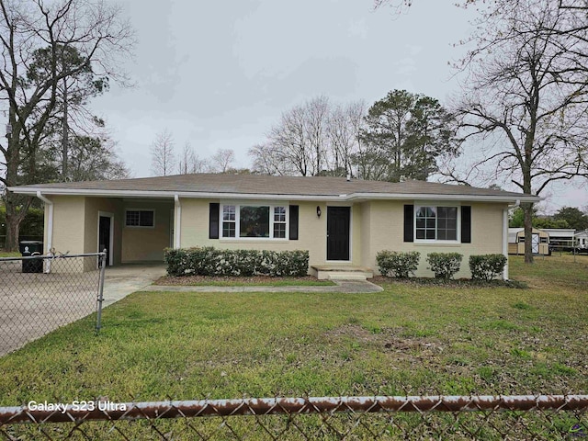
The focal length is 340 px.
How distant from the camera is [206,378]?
137 inches

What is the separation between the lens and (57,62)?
19594 mm

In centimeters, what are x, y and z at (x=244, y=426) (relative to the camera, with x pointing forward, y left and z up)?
(273, 39, -164)

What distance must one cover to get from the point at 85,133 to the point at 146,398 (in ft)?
72.4

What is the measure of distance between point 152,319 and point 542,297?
9177mm

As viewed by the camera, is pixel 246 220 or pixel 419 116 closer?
pixel 246 220

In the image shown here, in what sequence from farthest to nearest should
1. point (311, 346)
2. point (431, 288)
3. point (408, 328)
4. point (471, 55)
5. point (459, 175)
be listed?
point (459, 175) → point (431, 288) → point (471, 55) → point (408, 328) → point (311, 346)

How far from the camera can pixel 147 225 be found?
15.7 metres

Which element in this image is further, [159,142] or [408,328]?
[159,142]

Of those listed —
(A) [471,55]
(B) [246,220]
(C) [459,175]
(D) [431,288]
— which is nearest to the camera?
(A) [471,55]

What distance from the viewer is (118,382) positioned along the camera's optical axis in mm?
3363

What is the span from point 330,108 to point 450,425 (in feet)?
90.9

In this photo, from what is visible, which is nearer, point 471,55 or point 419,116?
point 471,55

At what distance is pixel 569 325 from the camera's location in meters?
5.86

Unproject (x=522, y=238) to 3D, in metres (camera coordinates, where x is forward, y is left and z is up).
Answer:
(26.75, -17.79, -1.40)

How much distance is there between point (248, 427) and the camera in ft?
8.93

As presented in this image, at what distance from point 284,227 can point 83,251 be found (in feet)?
22.4

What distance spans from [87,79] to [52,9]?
11.8 ft

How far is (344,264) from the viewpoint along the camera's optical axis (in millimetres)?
12633

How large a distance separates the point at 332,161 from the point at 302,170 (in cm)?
257

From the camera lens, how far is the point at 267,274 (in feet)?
37.2

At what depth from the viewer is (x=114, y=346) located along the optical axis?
4.35m

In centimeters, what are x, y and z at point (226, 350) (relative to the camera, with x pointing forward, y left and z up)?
(430, 85, -163)
